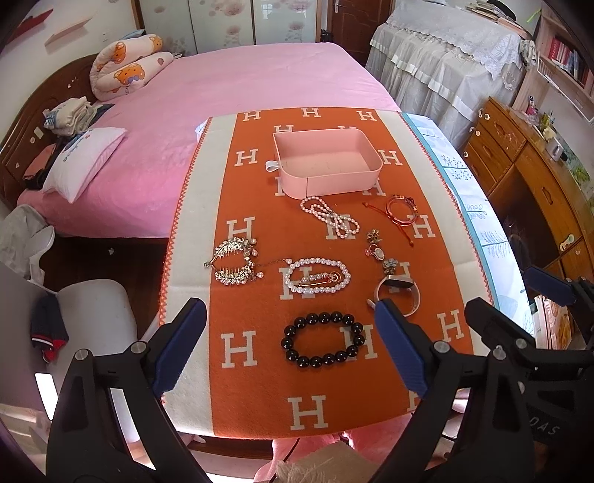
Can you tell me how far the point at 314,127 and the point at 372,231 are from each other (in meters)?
0.297

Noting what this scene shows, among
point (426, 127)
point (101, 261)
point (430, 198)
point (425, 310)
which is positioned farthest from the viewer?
point (101, 261)

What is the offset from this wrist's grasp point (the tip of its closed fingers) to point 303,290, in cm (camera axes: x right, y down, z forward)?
(1.6, 3.8, 15.8)

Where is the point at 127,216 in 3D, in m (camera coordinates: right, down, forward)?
(-0.591, -0.064, 0.671)

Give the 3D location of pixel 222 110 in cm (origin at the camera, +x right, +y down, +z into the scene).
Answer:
(-27.8, -49.3, 79.4)

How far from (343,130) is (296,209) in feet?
0.640

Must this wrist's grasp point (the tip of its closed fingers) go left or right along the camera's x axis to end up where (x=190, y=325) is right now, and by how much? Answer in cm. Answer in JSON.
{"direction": "left", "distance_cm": 4.5}

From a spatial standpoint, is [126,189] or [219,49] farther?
[219,49]

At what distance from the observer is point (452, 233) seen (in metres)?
0.339

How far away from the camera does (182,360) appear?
0.256ft

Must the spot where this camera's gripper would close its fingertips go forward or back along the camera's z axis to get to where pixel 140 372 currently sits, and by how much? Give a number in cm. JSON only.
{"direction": "back", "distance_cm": 7.6}

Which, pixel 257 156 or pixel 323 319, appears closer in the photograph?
pixel 323 319

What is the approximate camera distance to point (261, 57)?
4.007 feet

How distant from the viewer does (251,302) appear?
288 mm

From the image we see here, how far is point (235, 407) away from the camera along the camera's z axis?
8.42 inches

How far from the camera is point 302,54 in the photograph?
1.243 m

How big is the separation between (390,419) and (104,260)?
1500 mm

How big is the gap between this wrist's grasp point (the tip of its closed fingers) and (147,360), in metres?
0.087

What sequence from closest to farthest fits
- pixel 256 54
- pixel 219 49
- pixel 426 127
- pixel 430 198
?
pixel 430 198
pixel 426 127
pixel 256 54
pixel 219 49

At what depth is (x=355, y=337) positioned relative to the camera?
25.2 cm

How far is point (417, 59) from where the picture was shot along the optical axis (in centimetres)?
107.9

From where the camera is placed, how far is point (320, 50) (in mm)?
1319

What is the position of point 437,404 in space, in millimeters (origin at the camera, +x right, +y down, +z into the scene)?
(44, 51, 44)

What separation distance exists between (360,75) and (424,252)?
1.140 metres

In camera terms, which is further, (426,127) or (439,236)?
(426,127)

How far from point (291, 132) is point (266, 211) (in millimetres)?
164

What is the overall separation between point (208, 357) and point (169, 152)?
680 mm
